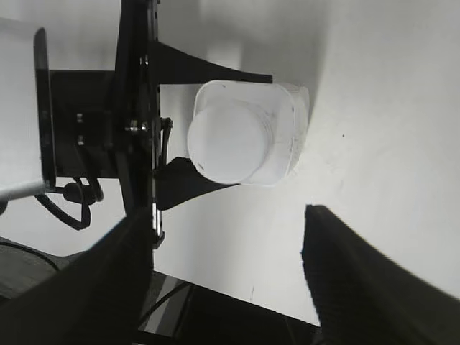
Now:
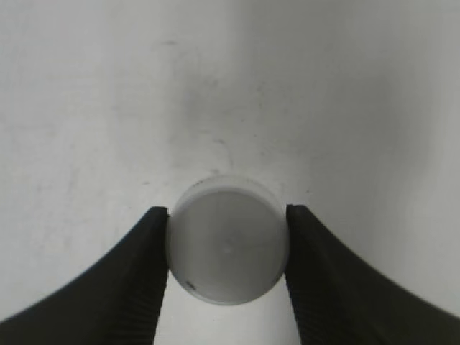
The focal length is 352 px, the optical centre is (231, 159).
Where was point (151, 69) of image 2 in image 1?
out of view
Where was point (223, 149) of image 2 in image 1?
out of view
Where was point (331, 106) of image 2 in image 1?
out of view
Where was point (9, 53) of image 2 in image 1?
out of view
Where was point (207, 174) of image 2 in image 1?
out of view
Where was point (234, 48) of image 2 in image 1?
out of view
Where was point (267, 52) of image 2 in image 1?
out of view
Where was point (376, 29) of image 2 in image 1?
out of view
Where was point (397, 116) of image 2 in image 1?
out of view
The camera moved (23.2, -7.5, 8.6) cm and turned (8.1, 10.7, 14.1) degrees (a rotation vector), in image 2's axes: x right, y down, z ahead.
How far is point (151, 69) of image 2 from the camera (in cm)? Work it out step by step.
Same point in image 1: out of view, so can't triangulate
Depth by eye ≈ 16.1 cm
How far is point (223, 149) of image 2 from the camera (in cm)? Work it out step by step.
Same point in image 1: out of view, so can't triangulate
Depth by eye ≈ 16.7 cm
